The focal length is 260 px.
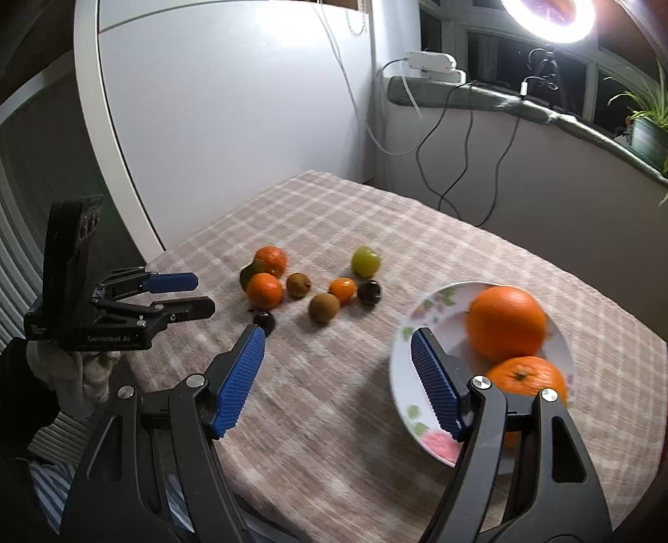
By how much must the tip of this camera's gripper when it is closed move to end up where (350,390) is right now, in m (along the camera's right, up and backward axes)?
(0.010, -0.067, -0.063)

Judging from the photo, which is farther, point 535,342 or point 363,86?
point 363,86

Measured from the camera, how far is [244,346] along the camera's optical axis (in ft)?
0.303

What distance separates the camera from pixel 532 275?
267mm

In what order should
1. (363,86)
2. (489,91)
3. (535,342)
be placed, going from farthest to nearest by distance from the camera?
(363,86)
(489,91)
(535,342)

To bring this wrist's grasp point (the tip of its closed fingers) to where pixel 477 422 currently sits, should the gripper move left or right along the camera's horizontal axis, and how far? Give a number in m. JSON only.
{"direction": "right", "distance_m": 0.038}

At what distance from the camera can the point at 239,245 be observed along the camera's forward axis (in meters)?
0.348

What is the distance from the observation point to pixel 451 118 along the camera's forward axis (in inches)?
19.07

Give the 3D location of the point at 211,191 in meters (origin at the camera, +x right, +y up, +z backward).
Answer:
(-0.222, 0.129, -0.406)

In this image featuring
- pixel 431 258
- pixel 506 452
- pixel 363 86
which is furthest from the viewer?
pixel 363 86

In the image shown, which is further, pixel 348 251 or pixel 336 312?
pixel 348 251

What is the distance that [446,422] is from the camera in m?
0.066

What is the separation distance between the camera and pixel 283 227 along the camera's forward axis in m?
0.372

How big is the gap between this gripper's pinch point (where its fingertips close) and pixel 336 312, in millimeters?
110

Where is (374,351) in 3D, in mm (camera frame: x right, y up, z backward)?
(34, -78, -220)

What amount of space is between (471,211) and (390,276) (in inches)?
17.99

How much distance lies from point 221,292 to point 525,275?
382 mm

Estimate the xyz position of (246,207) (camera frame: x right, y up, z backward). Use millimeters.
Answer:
(-159, 100, -430)

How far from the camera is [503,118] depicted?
1.326 ft

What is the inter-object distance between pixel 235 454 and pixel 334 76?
0.674 metres

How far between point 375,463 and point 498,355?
0.125 m

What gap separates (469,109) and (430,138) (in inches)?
5.15

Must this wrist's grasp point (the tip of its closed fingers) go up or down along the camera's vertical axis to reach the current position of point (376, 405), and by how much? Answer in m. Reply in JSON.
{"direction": "down", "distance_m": 0.076}

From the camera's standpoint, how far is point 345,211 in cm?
39.1

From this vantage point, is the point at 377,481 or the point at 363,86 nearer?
the point at 377,481

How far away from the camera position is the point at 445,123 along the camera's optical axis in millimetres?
503

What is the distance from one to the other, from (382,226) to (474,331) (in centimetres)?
21.4
